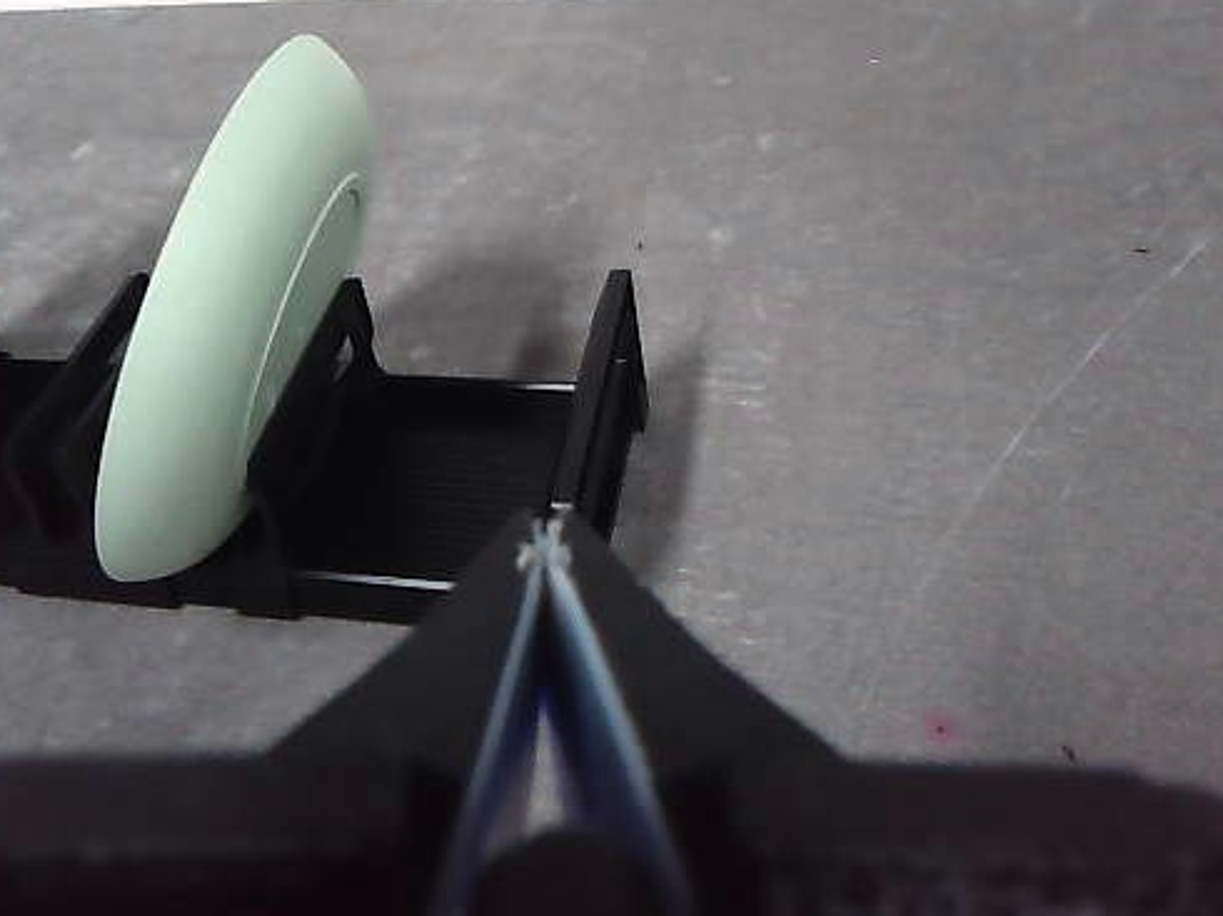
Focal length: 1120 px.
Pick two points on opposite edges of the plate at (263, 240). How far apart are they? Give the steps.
True size: about 18.0 cm
Opposite edges: (118, 577), (341, 59)
Apparent size = sqrt((341 - 118)^2 + (577 - 59)^2) = 564 px
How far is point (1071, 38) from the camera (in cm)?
65.1
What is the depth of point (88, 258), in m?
0.627
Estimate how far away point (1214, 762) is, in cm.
33.8
